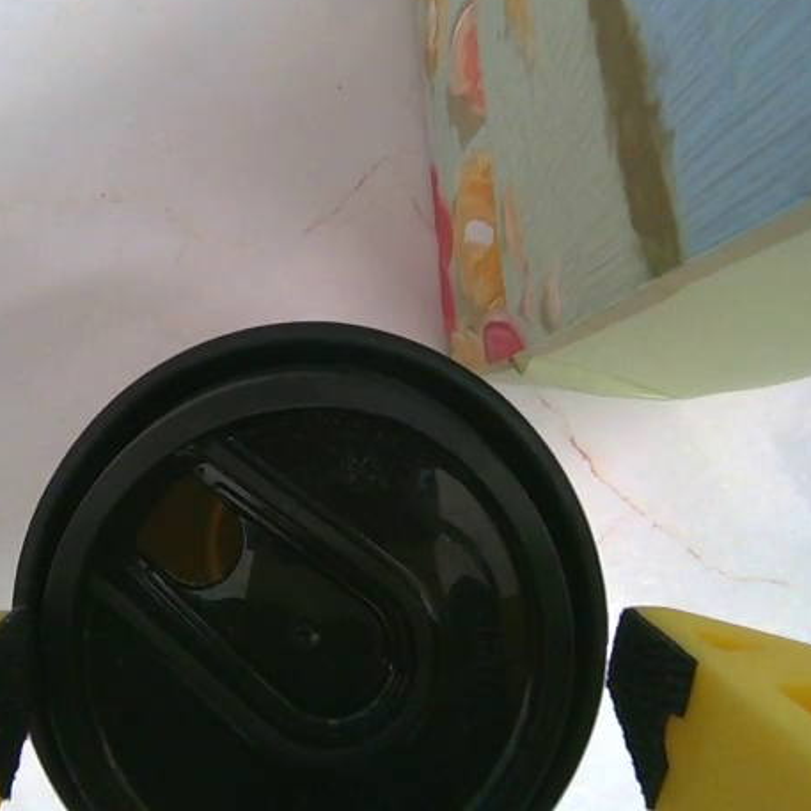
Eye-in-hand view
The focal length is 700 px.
### L/R offset to the lidded takeout coffee located at (x=311, y=572) from the tips? Reply in plain English.
0.1 cm to the left.

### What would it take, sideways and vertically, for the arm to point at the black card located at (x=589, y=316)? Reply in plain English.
I can't answer that: there isn't a black card in the photo.

